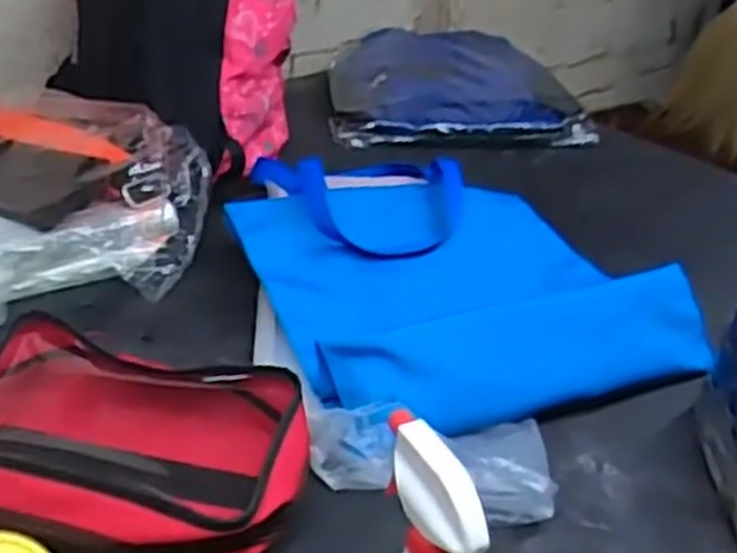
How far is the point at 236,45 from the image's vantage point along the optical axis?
106.5 cm

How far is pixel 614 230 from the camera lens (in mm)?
1171

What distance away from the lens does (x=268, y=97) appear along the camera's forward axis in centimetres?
115.5

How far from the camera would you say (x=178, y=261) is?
92.7 centimetres

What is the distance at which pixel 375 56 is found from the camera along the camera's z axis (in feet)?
5.012

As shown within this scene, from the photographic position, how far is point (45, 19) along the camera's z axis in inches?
46.76

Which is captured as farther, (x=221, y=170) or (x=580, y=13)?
(x=580, y=13)

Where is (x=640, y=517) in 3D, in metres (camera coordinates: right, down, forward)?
(0.207, 0.184, 0.688)

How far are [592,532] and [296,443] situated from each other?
0.235 meters

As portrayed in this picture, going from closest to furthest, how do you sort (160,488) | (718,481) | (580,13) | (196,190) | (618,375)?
(160,488)
(718,481)
(618,375)
(196,190)
(580,13)

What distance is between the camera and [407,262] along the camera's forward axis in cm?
92.5

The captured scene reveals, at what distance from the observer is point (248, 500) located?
0.581 metres

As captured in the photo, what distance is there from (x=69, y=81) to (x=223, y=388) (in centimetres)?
56.1

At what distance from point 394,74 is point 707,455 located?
849 mm

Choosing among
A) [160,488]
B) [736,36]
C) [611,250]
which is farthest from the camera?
[736,36]

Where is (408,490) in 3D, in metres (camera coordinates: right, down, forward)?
(0.021, 0.109, 0.457)

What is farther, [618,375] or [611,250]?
[611,250]

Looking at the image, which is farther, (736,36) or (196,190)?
(736,36)

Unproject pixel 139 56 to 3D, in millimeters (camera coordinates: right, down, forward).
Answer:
(-264, -253, 1018)

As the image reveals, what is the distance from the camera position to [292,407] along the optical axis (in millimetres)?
663

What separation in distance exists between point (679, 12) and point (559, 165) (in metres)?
1.268

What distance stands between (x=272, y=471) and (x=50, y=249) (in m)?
0.394

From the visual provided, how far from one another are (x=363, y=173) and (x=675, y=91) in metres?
1.124
